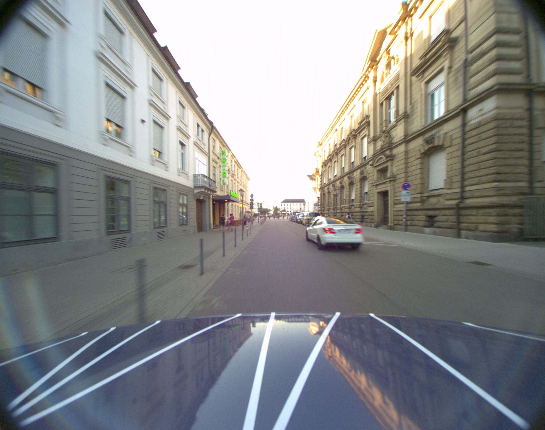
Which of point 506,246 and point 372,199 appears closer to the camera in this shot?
point 506,246

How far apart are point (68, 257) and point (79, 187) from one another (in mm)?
2395

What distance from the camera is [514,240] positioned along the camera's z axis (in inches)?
353

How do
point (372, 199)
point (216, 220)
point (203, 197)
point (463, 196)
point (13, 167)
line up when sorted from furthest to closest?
point (216, 220) → point (372, 199) → point (203, 197) → point (463, 196) → point (13, 167)

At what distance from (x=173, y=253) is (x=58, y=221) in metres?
3.67

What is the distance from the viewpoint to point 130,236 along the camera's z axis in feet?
29.8

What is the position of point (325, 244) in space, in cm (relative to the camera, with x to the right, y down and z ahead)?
(191, 102, 706)

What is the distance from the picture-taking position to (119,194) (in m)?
8.82

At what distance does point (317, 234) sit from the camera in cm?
832

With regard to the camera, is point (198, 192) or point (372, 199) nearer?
point (198, 192)

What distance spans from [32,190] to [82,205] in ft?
4.86

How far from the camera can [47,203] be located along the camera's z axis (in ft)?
19.7

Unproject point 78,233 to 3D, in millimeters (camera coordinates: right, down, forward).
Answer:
(-6785, 576, 6663)

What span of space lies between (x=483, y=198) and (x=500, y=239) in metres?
2.07

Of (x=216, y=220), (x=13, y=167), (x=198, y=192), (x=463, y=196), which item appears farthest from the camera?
(x=216, y=220)

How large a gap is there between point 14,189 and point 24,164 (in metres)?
0.75

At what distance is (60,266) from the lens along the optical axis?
607cm

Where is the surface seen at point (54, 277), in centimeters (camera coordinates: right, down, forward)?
(-595, 165, 519)

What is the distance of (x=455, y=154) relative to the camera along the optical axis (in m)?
11.2

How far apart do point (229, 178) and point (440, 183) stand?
2442 cm

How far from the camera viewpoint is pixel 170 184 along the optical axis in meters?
12.6

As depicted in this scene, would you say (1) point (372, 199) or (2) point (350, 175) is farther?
(2) point (350, 175)

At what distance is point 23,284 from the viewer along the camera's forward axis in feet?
15.5
